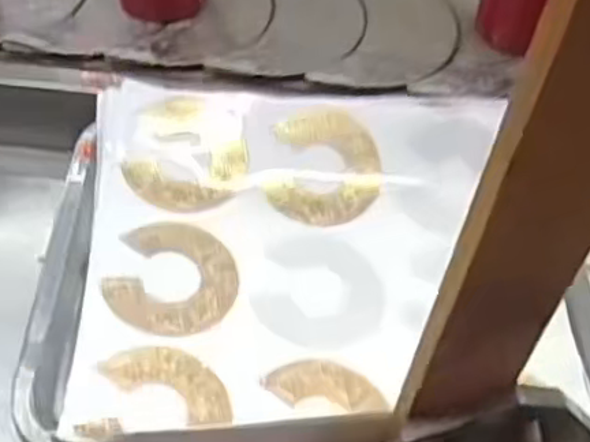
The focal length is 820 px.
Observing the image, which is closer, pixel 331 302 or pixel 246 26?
pixel 331 302

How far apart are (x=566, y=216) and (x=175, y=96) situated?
1.189 feet

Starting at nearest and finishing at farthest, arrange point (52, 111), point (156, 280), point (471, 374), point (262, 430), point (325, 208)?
point (471, 374) < point (262, 430) < point (156, 280) < point (325, 208) < point (52, 111)

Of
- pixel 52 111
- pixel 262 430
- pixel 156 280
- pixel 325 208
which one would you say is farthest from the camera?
pixel 52 111

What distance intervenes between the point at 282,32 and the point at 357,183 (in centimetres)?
16.3

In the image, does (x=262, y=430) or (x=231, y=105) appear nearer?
(x=262, y=430)

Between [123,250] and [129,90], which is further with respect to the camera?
[129,90]

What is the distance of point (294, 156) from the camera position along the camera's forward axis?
57.5 centimetres

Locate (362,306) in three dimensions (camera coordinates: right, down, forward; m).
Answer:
(0.042, 0.053, 0.511)

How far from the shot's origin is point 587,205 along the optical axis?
268 millimetres

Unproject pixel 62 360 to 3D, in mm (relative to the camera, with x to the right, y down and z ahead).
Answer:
(-134, 80, 464)

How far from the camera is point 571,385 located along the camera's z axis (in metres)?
0.500

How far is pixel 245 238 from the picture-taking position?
21.39 inches

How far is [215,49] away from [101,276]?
0.705 feet

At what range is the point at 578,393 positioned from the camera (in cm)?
49.5

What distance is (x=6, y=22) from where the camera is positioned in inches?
25.20

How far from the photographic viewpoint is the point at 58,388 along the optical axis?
0.453 metres

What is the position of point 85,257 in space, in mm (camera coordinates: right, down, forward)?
(-132, 23, 510)

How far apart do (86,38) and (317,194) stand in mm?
219

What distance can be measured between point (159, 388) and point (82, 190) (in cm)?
15.0

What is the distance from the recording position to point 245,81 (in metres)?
0.630

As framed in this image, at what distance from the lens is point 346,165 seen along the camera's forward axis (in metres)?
0.577
